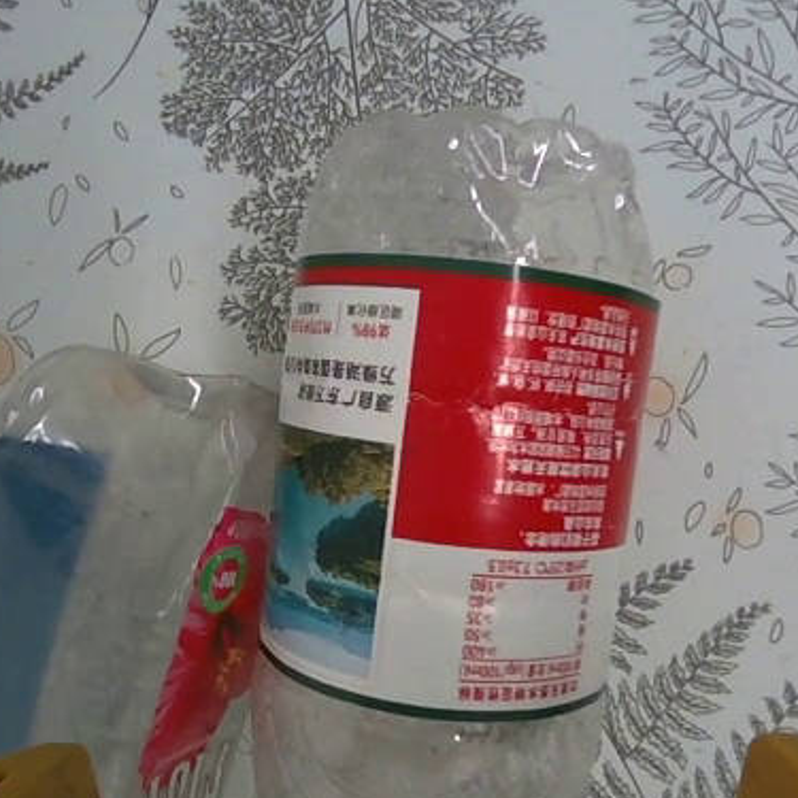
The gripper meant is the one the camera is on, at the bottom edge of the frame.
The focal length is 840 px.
**fingertips to the red-label bottle at (464, 535), forward component along the gripper's axis only?**
3.4 cm

**What's the sideways correction so the jaws line up with the red-label bottle at (464, 535)?**
right by 0.7 cm

**What's the tool-frame vertical offset between the gripper's line and the red-label bottle at (464, 535)?**
up by 1.2 cm

